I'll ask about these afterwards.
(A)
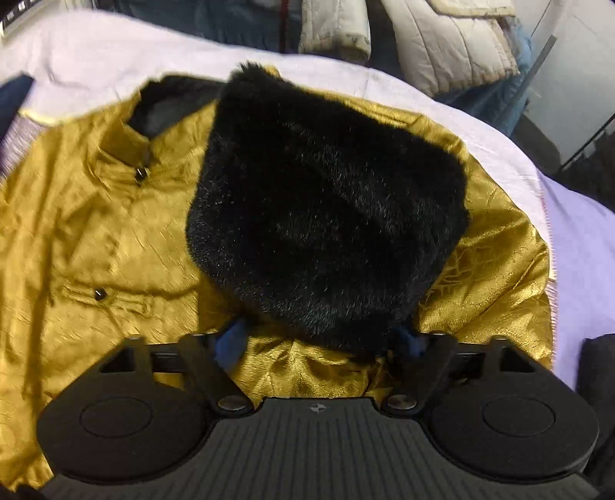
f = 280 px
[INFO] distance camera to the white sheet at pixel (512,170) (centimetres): 23.6
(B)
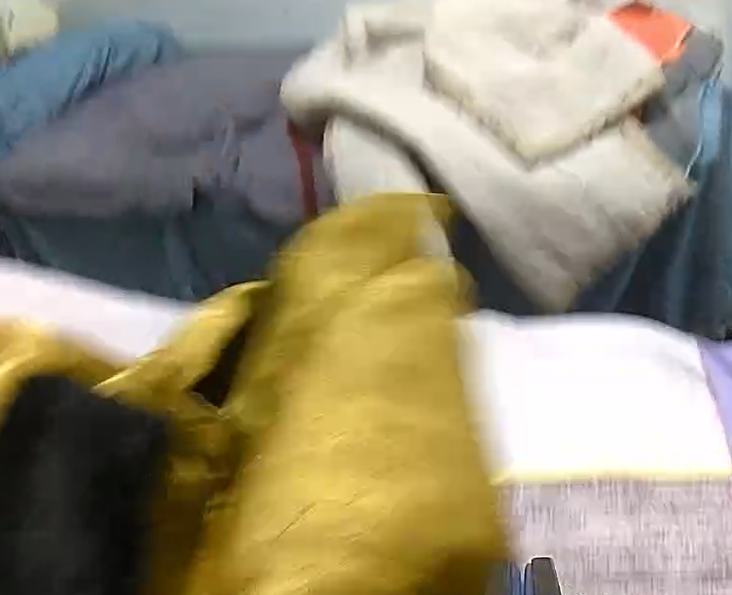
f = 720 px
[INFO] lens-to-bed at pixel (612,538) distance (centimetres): 41.7
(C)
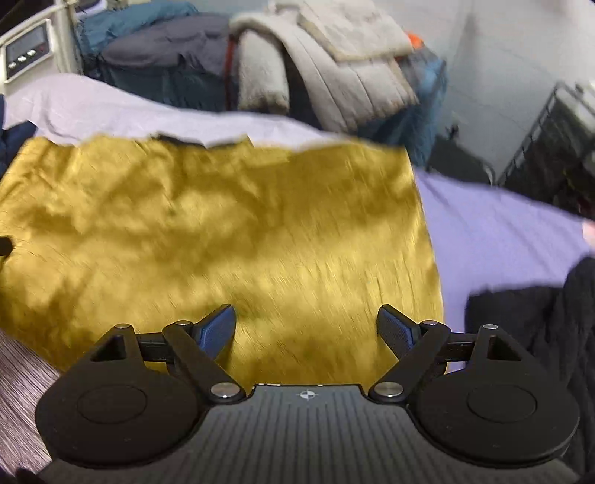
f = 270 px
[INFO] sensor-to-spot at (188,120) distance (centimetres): 43.1
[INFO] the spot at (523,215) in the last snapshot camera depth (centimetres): 34.6
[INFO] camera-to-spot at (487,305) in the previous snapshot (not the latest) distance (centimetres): 83.9
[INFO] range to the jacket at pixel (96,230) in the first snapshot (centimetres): 15.1
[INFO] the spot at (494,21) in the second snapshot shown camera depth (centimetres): 89.8
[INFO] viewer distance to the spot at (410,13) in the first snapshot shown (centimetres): 31.0
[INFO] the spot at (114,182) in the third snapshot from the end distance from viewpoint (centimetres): 15.9
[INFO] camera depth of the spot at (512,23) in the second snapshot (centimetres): 88.7
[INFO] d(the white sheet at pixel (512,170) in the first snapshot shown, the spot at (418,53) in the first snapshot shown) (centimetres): 26.3
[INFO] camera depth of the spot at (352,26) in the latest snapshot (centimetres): 51.1
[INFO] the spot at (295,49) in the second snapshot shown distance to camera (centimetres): 166.1
